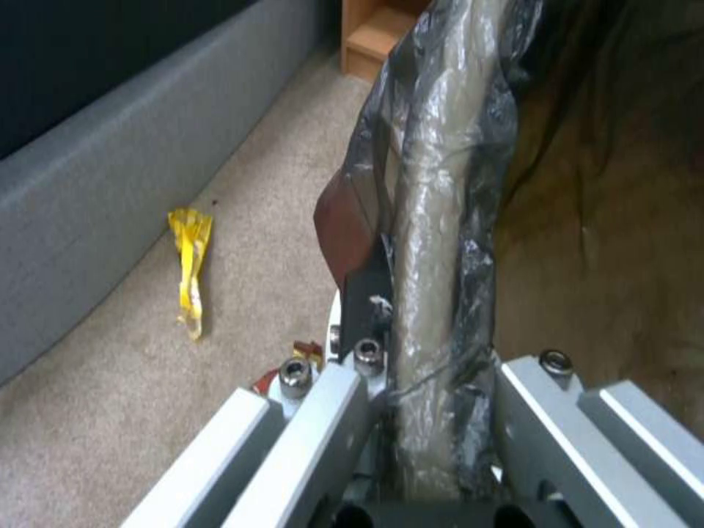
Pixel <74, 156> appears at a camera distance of 402 millimeters.
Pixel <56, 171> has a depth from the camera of 390 millimeters.
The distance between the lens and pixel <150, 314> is 508 millimeters.
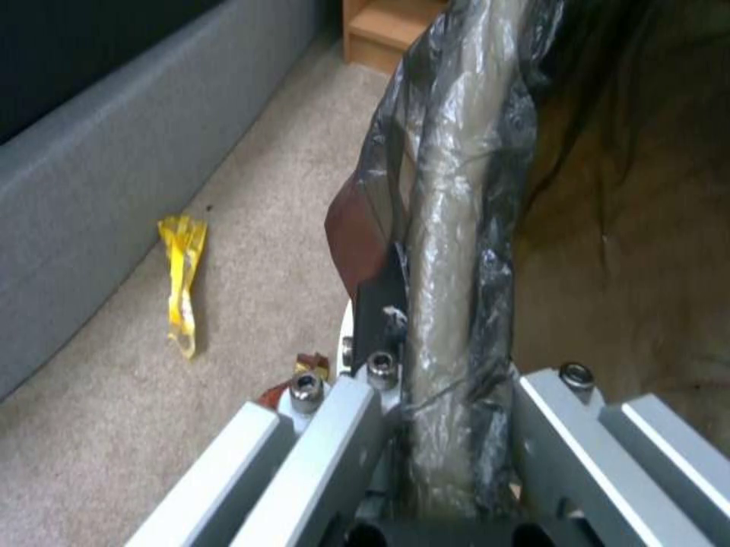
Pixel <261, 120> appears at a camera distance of 718 millimeters.
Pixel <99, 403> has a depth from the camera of 433 millimeters.
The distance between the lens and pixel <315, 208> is 603 millimeters.
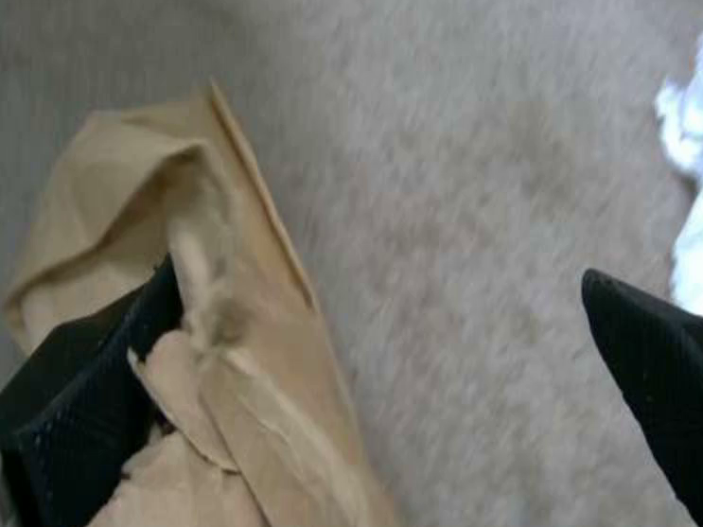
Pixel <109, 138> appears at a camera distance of 121 millimeters.
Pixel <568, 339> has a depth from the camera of 213 millimeters.
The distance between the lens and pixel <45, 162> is 178 millimeters.
